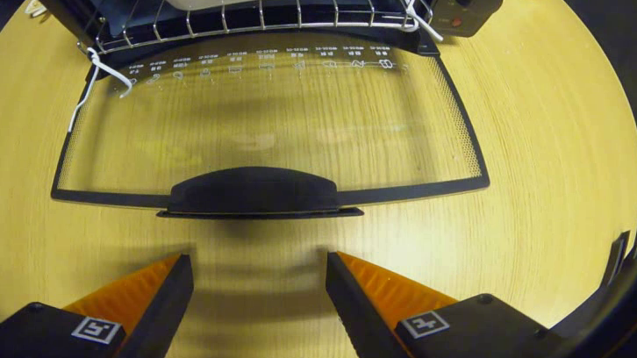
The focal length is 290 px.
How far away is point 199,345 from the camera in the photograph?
0.149 m

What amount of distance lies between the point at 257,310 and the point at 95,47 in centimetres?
23.6

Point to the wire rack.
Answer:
[253,19]

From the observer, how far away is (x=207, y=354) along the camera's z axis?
5.83 inches

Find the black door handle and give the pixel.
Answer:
[253, 192]

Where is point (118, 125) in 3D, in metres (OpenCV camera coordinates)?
(-0.149, -0.043, 0.175)

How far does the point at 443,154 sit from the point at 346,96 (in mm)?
85

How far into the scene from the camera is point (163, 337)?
0.282 feet

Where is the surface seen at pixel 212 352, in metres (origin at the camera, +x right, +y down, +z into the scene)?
(-0.060, 0.136, 0.149)

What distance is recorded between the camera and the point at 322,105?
0.628 feet

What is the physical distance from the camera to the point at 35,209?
0.152 meters

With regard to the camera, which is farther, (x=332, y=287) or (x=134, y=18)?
(x=134, y=18)

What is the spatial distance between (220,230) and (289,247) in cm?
4.4

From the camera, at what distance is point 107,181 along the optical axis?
16.5cm

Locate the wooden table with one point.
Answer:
(569,132)

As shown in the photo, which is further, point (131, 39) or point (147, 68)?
point (147, 68)

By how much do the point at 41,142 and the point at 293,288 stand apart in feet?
0.827

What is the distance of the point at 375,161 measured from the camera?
187mm

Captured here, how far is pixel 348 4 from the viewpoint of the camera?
5.98 inches

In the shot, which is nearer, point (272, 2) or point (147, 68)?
point (272, 2)
